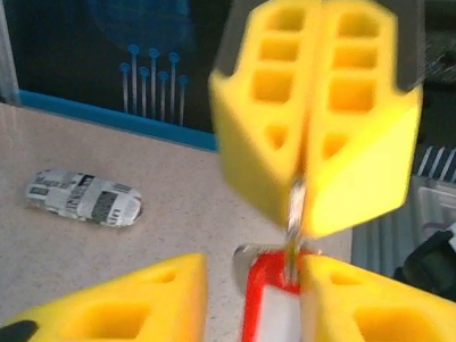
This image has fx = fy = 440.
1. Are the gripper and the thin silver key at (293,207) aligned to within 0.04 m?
yes
